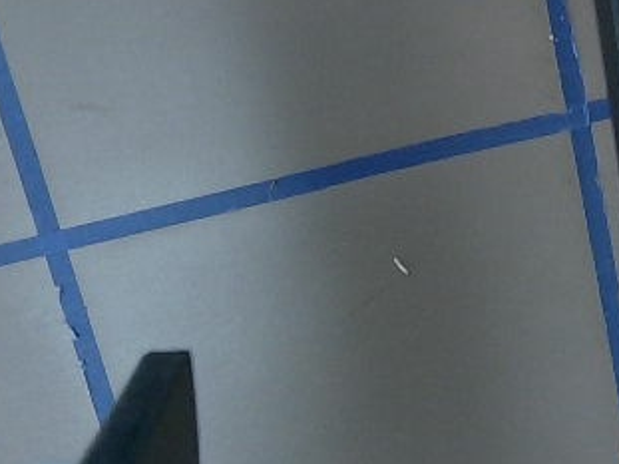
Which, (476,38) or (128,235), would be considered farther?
(128,235)

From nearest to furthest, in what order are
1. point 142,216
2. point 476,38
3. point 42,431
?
point 476,38 → point 142,216 → point 42,431

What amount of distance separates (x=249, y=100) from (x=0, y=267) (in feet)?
0.433

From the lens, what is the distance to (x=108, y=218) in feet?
1.369

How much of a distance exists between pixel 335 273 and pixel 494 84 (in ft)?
0.362

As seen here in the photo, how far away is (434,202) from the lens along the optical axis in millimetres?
410

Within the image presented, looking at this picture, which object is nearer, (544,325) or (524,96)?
(524,96)

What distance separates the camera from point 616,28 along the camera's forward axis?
16.1cm

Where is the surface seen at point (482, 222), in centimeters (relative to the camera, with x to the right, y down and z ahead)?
(7.7, -0.4, 41.3)

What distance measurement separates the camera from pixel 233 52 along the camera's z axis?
39.4cm

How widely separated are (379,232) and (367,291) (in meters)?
0.029

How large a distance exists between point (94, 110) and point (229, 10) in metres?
0.072

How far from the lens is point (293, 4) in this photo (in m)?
0.387

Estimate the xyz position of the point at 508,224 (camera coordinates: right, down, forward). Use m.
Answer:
(0.089, -0.003, 0.412)

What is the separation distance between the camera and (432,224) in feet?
1.357

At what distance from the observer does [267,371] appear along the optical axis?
1.436ft

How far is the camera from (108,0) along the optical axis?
15.30 inches

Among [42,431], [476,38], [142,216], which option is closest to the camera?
[476,38]

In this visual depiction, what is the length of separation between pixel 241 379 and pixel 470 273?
115 millimetres

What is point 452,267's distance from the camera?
420 mm

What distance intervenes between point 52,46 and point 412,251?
0.581ft

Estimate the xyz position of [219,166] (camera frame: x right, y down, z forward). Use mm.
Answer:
(-38, -29, 409)

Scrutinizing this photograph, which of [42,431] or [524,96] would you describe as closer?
[524,96]
